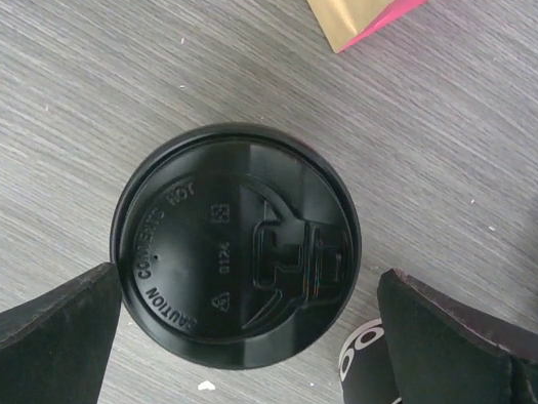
- the black paper cup at (372,397) lateral side relative to the gripper: right
- the black paper cup at (372,397) depth estimate (centimetres): 20.2
- the black lid at (236,247) forward offset from the gripper tips along the gripper's axis (centimetres): 0.6
- lateral gap from the fingertips to the black lid at (236,247) (centimetres): left: 0.4
